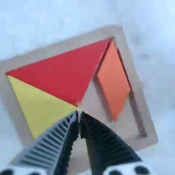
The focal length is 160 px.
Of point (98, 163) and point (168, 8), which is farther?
point (168, 8)

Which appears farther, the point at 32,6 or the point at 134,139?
the point at 134,139

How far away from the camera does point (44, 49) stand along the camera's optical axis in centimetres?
14.9

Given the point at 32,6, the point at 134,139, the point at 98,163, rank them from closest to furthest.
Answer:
the point at 98,163
the point at 32,6
the point at 134,139

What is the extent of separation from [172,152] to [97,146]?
0.12 meters

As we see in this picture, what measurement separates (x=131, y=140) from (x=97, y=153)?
0.09 meters

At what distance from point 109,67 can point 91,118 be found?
0.06m

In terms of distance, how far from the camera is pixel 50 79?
148 millimetres

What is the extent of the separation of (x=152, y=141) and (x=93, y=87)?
0.08 meters

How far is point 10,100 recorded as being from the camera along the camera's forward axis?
14.9 cm

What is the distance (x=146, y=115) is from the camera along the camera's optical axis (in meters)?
0.17

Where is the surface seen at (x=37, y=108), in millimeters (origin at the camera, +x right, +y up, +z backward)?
(-45, -19, -149)

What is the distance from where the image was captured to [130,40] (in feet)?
0.52

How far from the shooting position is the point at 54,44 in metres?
0.15

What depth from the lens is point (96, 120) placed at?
4.46 inches

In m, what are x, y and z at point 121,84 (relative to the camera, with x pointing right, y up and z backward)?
(0.032, 0.003, -0.156)

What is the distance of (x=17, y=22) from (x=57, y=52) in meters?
0.04

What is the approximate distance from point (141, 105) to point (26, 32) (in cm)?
12.8

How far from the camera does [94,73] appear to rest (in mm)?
152

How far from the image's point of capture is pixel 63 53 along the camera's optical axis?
5.86 inches

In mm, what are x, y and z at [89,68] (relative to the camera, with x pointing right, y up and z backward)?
(2, 17, -151)

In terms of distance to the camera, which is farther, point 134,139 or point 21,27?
point 134,139

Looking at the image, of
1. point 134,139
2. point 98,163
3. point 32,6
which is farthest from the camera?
point 134,139
